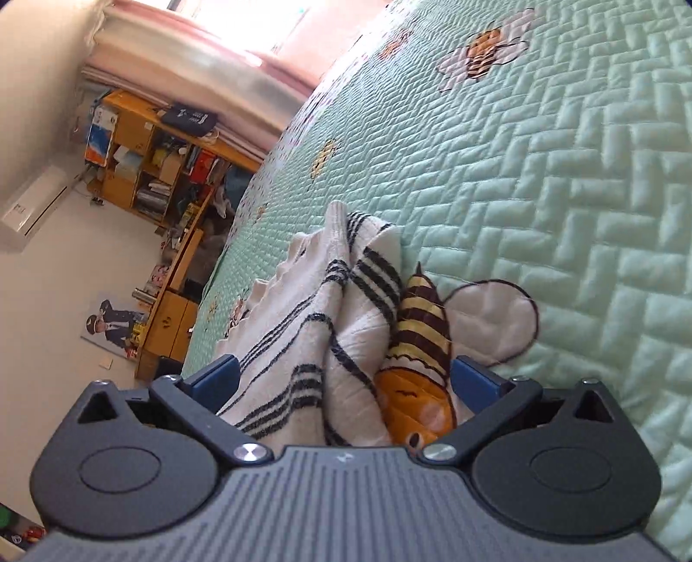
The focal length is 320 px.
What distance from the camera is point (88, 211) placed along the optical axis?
2.15m

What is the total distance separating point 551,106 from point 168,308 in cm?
197.7

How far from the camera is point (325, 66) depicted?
2.07 meters

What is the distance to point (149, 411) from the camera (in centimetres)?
7.5

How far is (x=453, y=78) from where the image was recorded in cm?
26.6

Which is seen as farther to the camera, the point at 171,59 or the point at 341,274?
the point at 171,59

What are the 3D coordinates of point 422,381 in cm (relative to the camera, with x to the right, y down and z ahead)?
(3.8, 5.0, 15.4)

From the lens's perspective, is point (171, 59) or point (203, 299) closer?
point (203, 299)

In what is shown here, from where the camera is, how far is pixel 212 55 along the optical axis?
1836 mm

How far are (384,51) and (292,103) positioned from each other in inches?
71.80

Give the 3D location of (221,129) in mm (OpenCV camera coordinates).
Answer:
(-995, -1207, 2233)

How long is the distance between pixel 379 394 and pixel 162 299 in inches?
74.84

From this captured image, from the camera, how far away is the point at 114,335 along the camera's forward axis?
182.3 centimetres

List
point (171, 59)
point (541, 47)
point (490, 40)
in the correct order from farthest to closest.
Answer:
point (171, 59) > point (490, 40) > point (541, 47)

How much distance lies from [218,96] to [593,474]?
2697 mm

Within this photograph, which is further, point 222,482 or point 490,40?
point 490,40

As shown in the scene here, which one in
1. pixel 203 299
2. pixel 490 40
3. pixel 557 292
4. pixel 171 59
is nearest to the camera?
pixel 557 292

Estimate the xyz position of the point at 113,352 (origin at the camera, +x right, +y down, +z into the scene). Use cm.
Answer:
(-161.0, 48.8, 176.8)

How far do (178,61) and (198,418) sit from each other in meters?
2.77

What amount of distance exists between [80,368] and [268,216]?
6.267 feet

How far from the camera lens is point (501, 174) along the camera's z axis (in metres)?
0.17

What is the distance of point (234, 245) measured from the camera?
1.13 m

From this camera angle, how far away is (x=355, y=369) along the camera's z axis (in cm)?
16.6
